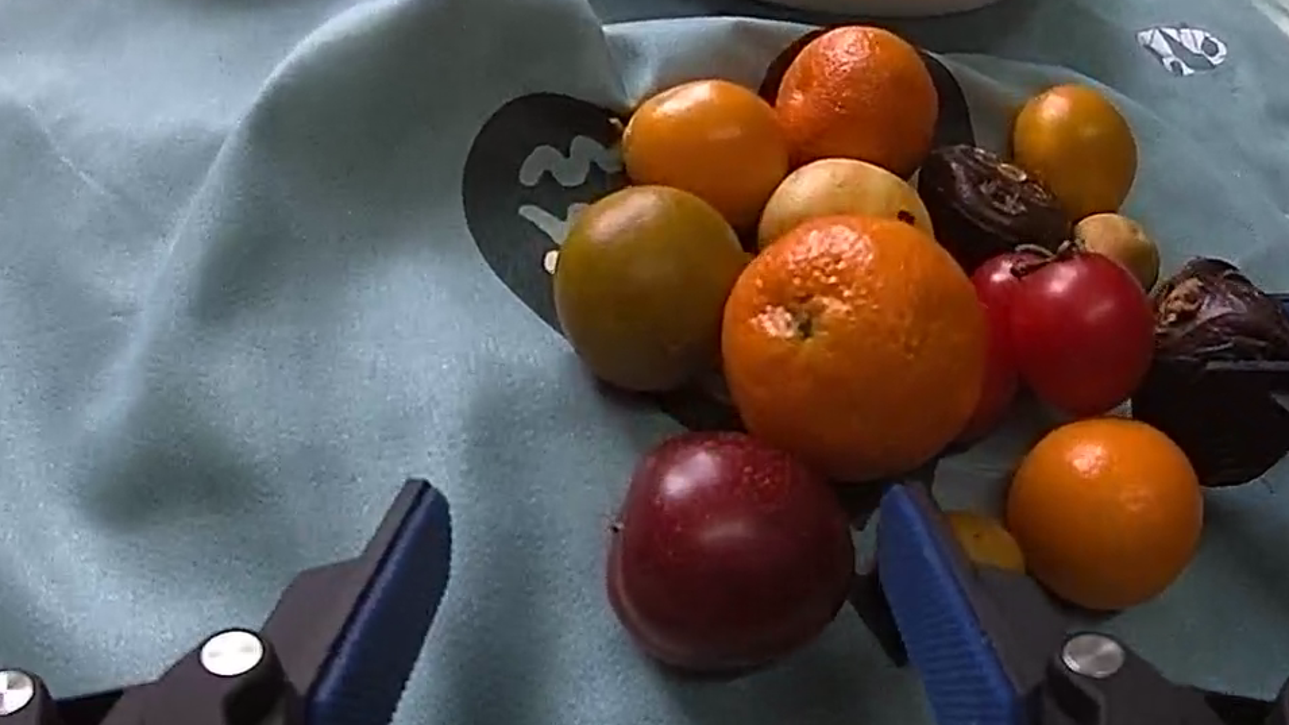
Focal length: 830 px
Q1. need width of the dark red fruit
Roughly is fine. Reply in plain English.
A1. It's about 0.04 m across.

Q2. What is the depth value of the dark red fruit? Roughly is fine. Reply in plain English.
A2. 0.12 m.

